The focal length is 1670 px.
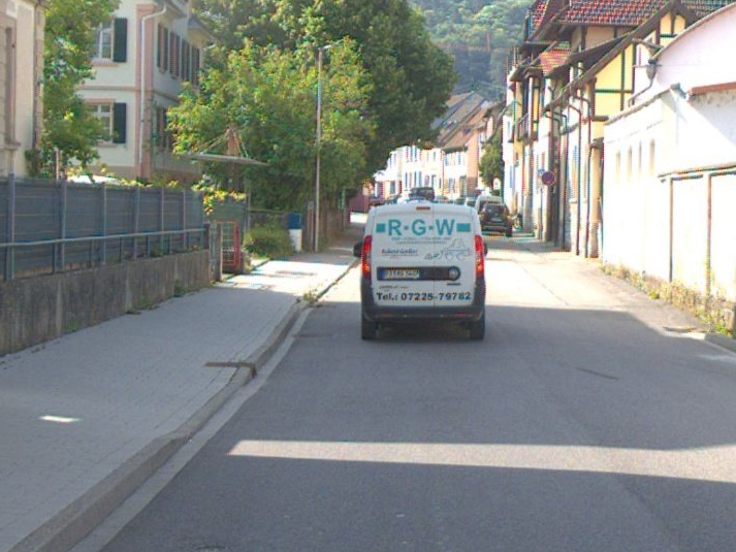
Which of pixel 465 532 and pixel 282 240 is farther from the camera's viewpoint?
pixel 282 240

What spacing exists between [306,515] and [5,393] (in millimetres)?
6023

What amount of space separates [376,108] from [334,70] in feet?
11.1

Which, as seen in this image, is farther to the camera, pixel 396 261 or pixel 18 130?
pixel 18 130

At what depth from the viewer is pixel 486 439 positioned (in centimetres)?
1337

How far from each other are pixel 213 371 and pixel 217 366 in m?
0.47

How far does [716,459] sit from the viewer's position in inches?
485

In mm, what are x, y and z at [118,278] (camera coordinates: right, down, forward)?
(-3562, 29, 24264)

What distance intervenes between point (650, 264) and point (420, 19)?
38.4 metres

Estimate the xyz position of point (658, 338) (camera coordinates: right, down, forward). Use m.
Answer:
(4.33, 0.90, 24.64)

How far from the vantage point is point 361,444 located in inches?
515

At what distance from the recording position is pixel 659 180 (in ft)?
114

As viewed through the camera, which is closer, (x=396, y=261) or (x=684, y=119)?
(x=396, y=261)

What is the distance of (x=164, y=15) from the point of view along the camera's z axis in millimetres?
67597

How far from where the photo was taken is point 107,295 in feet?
77.1

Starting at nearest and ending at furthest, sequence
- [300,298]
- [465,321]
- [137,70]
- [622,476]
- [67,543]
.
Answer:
1. [67,543]
2. [622,476]
3. [465,321]
4. [300,298]
5. [137,70]

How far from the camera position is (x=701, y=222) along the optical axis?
2871 cm

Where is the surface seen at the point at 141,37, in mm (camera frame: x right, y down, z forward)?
(-8991, -9100, 67530)

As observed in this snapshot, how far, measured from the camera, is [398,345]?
74.8 feet

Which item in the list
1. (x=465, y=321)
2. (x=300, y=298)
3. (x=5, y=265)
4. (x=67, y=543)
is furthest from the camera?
(x=300, y=298)

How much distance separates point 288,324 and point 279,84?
32.2m

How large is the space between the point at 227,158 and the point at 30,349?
36.2 metres

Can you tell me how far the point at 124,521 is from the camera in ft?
32.1
